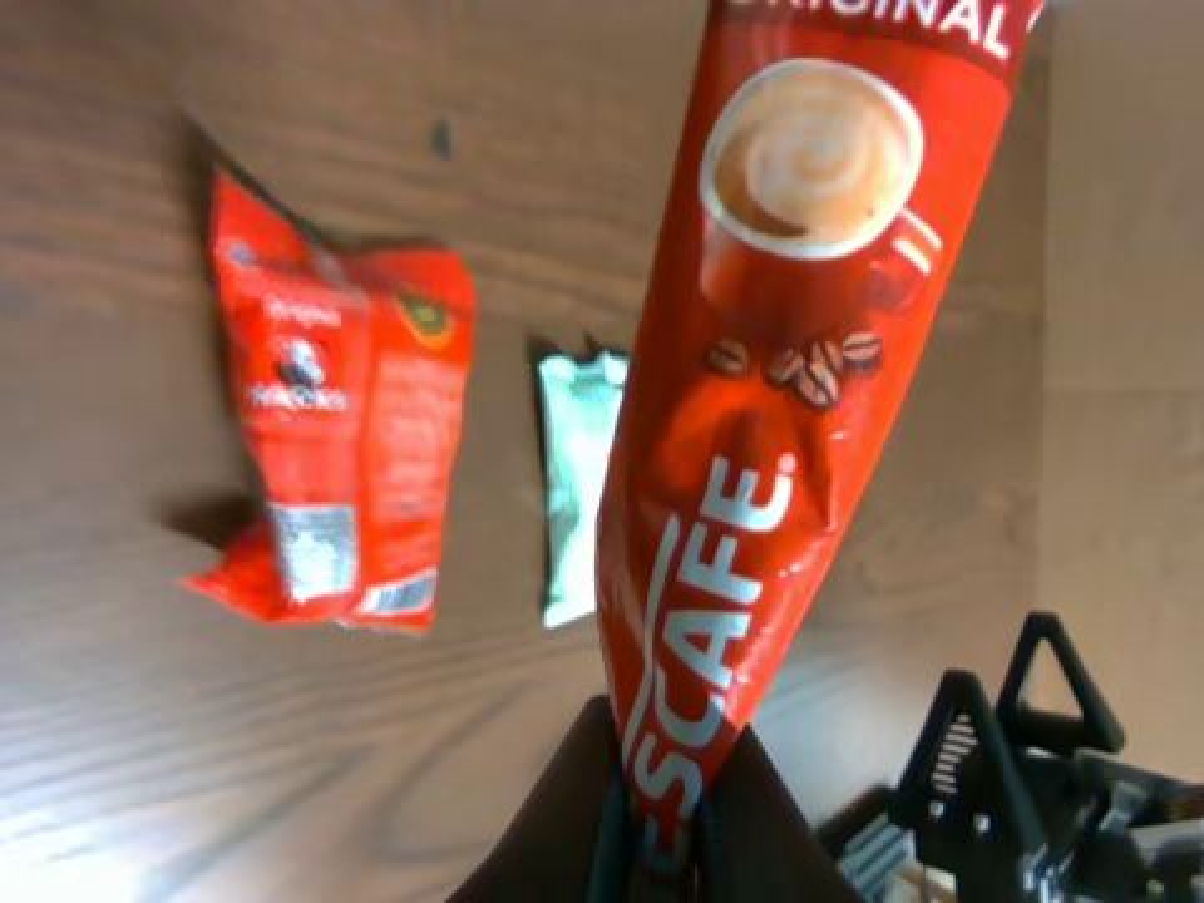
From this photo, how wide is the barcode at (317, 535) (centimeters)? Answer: roughly 2.5 cm
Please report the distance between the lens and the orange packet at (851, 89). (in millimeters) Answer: roughly 65 mm
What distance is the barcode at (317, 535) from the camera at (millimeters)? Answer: roughly 271 mm
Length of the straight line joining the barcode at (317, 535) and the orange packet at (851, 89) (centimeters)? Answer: roughly 24.9 cm
